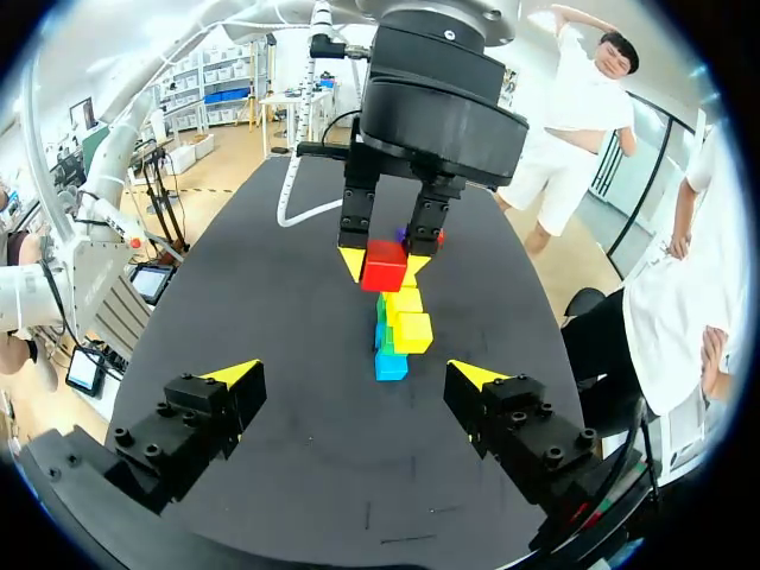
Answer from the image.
What gripper opening do I need for the small red cube located at x=384, y=272? Answer in metres.
0.032 m
Identify whichever of the placed yellow cube located at x=412, y=331 and the small red cube located at x=384, y=272 lies farther from the camera.
the placed yellow cube
